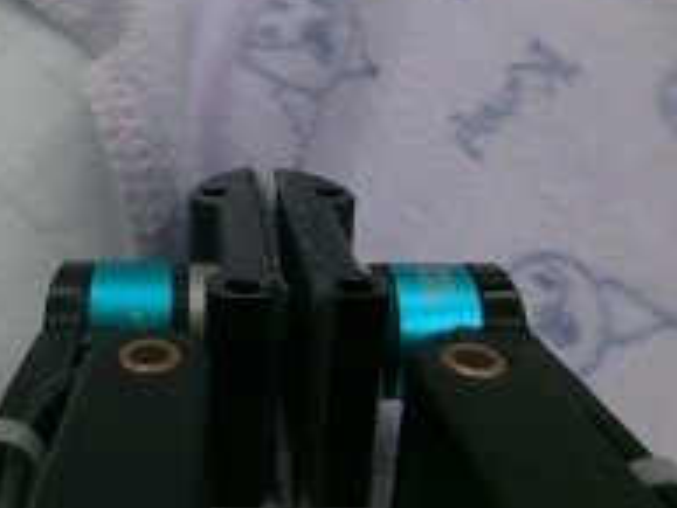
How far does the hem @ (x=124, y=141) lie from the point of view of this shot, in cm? Roughly 10.3 centimeters.
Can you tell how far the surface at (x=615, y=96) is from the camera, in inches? Roughly 5.4 inches.
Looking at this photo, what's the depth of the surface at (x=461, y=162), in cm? Estimated at 11.9 centimeters.
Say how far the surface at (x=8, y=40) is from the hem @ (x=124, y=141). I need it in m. It's about 0.040 meters.
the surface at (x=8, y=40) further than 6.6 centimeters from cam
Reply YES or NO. YES
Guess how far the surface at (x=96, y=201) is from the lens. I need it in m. 0.105 meters from the camera.
